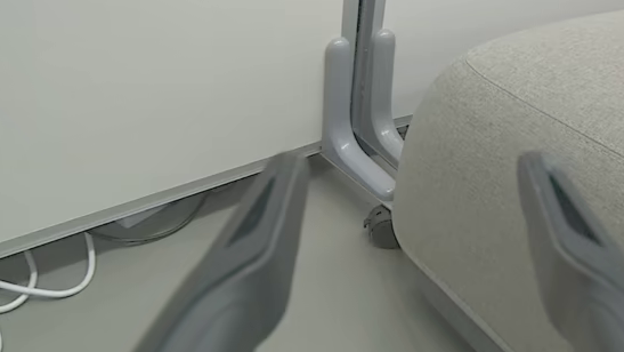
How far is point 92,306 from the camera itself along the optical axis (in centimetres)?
70.2

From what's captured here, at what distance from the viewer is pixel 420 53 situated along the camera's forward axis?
856 millimetres

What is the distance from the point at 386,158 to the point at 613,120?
0.48 m

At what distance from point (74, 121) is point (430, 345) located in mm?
459

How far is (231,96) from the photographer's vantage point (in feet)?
2.37

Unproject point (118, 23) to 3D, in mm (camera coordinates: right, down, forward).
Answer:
(-194, -156, 605)

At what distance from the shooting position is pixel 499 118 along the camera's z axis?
0.45 metres

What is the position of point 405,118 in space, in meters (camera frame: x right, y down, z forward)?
(0.158, -0.095, 0.921)

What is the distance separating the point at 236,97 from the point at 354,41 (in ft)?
0.59

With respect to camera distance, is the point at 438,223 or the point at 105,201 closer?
the point at 438,223

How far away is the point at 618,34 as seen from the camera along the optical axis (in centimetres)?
49.4

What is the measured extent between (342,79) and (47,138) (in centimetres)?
36.3

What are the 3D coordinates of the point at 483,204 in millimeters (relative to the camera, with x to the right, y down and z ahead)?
(148, 26, 466)

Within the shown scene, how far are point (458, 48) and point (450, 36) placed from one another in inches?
1.44

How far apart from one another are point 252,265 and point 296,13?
65.8 centimetres

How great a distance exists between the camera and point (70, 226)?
0.71 meters

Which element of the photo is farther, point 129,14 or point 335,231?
point 335,231

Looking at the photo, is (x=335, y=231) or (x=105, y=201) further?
(x=335, y=231)

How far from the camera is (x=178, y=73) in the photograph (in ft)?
2.19

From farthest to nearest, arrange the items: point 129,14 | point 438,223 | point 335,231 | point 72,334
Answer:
point 335,231, point 72,334, point 129,14, point 438,223

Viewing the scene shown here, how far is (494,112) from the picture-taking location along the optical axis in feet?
1.48

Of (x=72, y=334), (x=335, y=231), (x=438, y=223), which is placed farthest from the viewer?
(x=335, y=231)

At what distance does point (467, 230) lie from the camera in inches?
19.32
